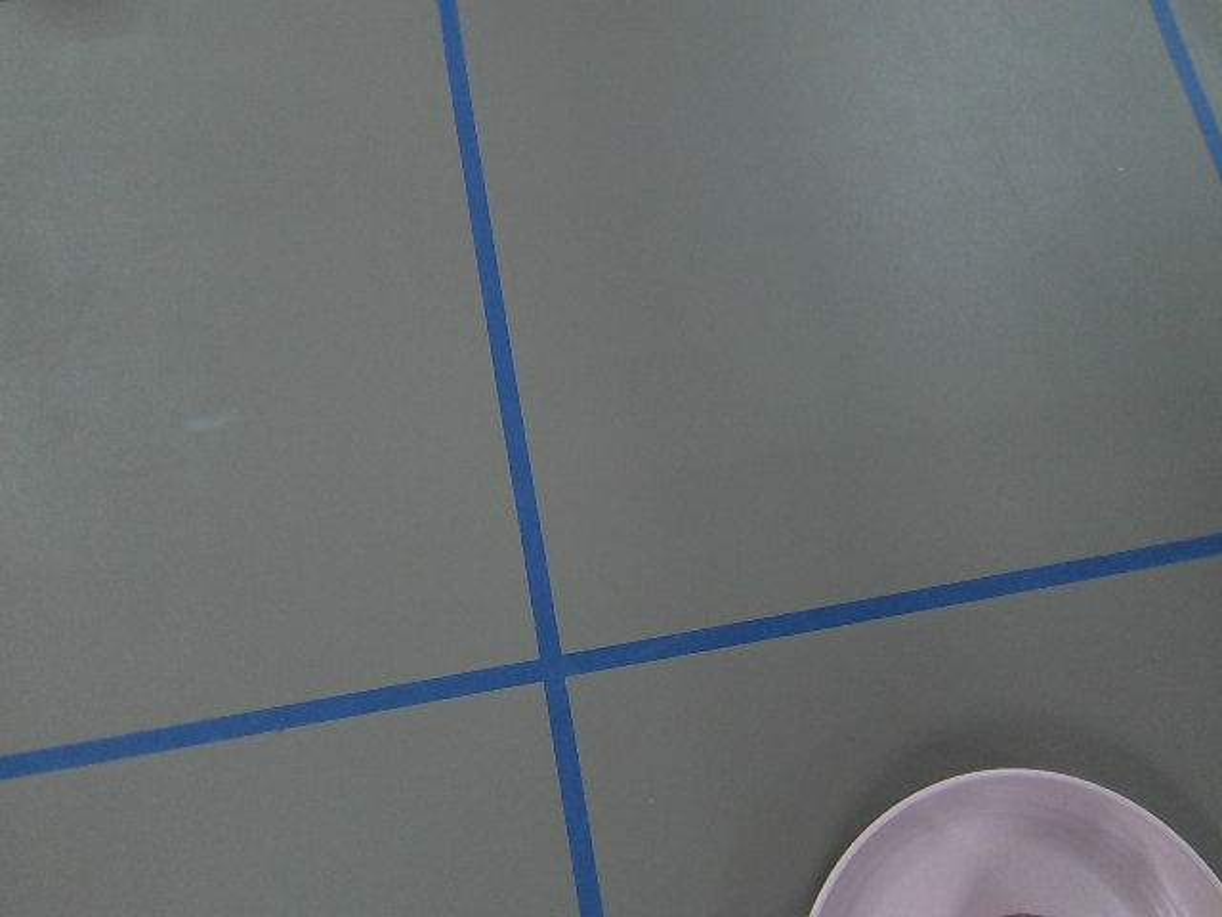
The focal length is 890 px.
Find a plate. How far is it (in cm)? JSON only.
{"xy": [990, 841], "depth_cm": 38.6}
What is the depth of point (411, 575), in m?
0.413
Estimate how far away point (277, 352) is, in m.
0.437
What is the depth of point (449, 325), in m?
0.443
